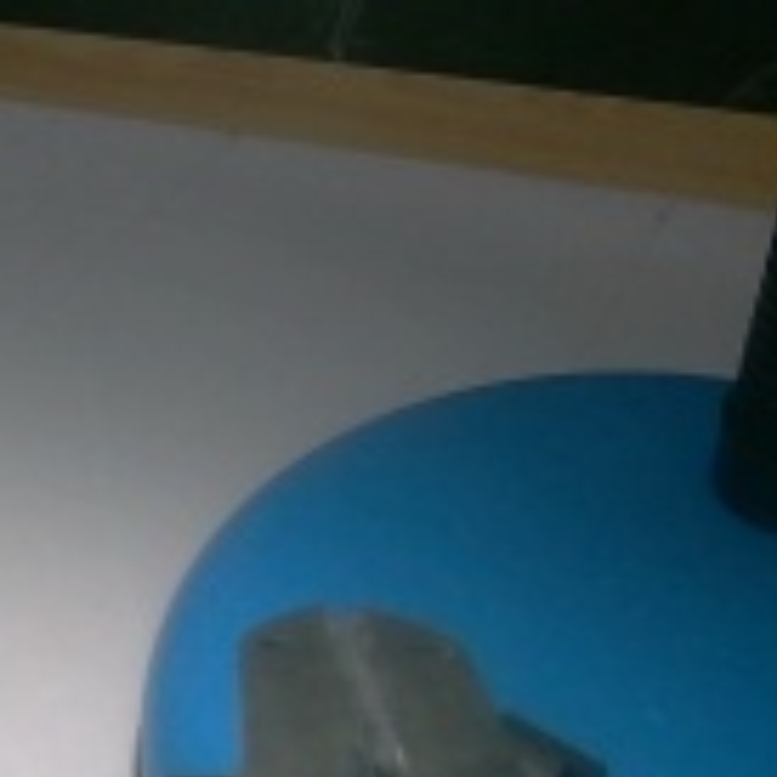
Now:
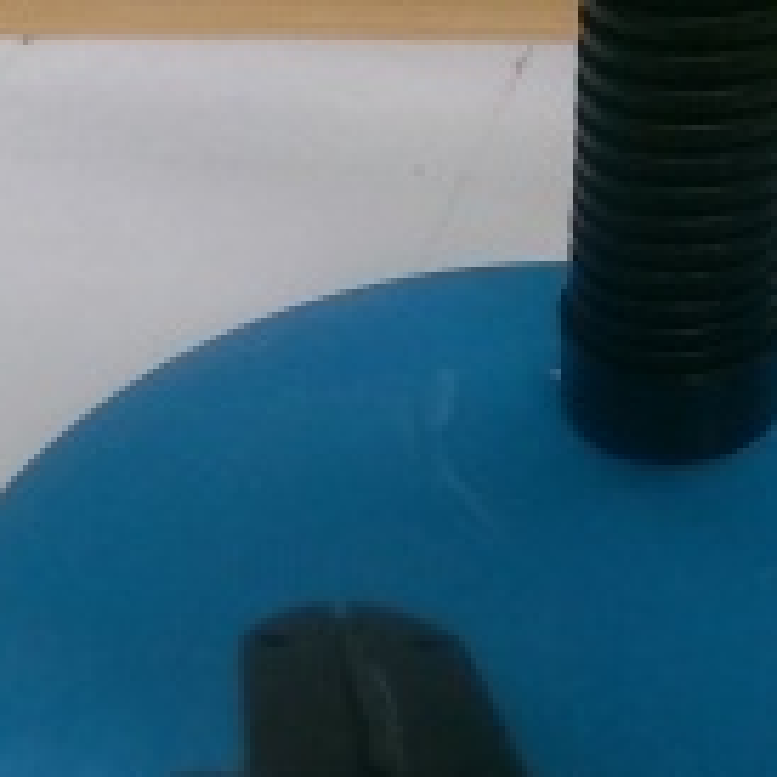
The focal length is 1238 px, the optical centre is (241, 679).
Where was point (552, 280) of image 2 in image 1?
[708, 385]
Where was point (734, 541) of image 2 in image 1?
out of view
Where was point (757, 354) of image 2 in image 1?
out of view
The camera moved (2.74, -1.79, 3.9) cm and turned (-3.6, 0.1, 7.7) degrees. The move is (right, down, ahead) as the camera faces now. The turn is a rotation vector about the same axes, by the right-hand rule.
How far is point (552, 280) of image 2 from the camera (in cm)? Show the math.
Match in image 1: (708, 385)
Lens distortion: small
Corrected for the turn = (708, 385) rotated by (3.6, -0.1, -7.7) degrees = (665, 241)
Shift in x = 665 - 552 = 113 px
Pixels from centre = 665 - 241 = 424 px
Depth = (focal length * move right - pixels from centre * move ahead) / shift = (1238 * 2.74 - 424 * 3.9) / 113 = (3392.12 - 1653.6) / 113 = 1738.52 / 113 = 15.4 cm
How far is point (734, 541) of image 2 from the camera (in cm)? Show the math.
Match in image 1: out of view, so can't triangulate
Estimated depth ~ 12.6 cm
